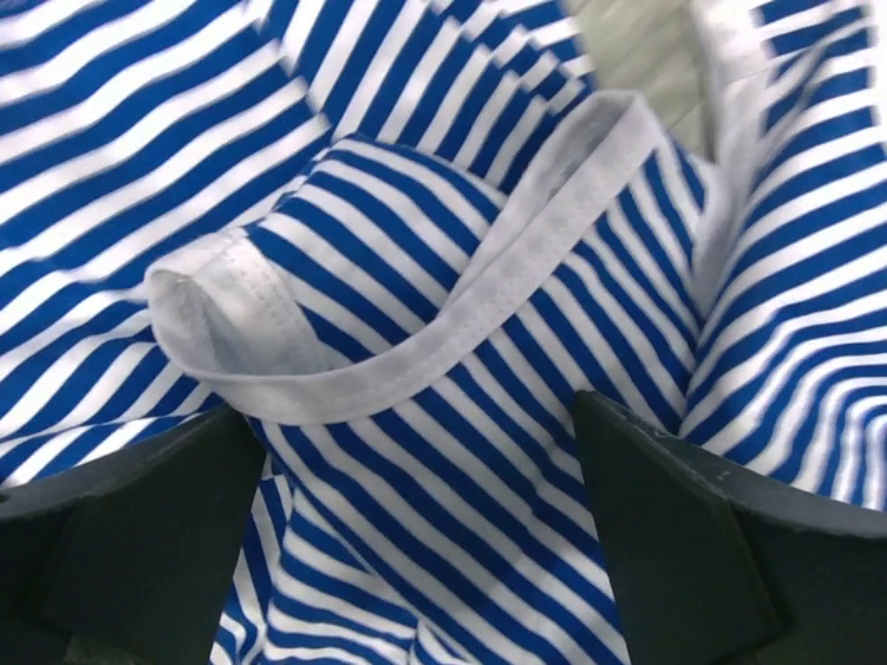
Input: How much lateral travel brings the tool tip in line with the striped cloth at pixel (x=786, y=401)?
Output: right: 92 mm
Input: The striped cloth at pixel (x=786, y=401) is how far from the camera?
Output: 133 mm
